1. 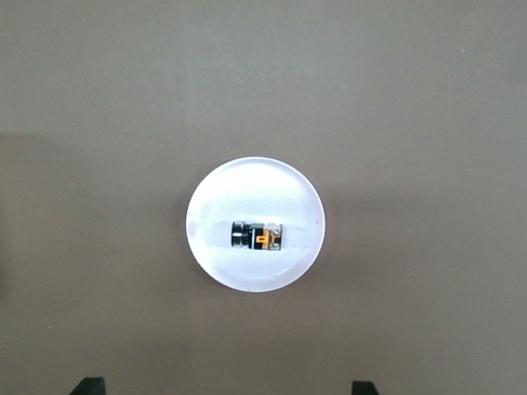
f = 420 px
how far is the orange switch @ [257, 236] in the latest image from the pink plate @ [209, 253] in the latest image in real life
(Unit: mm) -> 81 mm.
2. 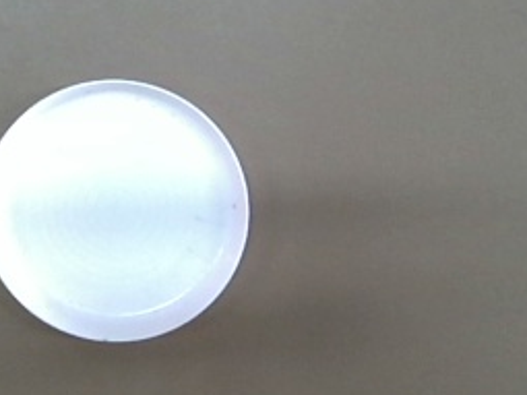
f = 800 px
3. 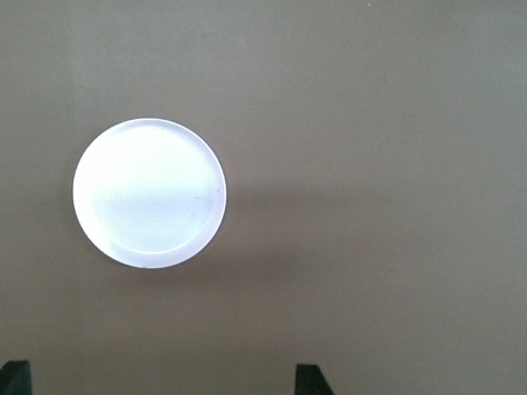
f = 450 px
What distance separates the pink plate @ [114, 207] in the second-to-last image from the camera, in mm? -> 570 mm.
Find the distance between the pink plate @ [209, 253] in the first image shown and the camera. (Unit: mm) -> 584 mm.
